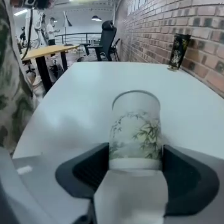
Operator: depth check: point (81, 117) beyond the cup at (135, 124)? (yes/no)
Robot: yes
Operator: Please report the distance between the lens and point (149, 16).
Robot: It's about 65.1 centimeters away.
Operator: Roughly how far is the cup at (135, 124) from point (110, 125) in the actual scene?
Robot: Roughly 9.1 centimeters in a straight line.
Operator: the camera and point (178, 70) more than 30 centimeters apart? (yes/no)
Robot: yes
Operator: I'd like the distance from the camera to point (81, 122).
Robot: 18.2 centimeters from the camera.
